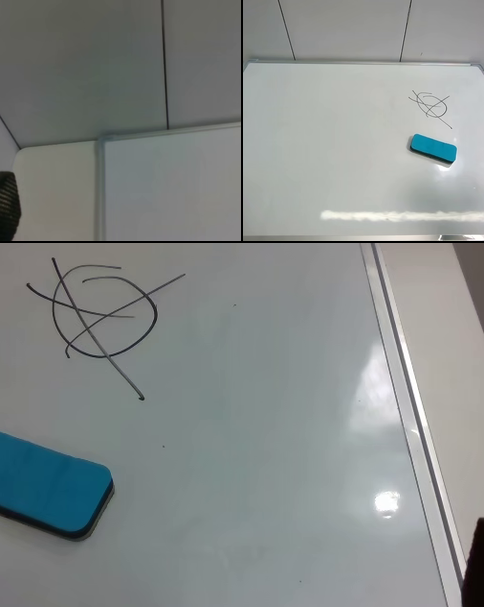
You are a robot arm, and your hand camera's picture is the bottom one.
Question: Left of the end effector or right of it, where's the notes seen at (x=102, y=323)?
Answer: Left, judging by the image.

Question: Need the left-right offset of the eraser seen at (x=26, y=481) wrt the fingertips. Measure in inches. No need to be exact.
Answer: 5 in to the left or so.

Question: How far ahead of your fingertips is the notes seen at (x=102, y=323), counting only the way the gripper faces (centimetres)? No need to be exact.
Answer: About 38 cm, forward only.

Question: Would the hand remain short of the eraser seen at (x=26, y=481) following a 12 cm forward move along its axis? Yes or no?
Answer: yes

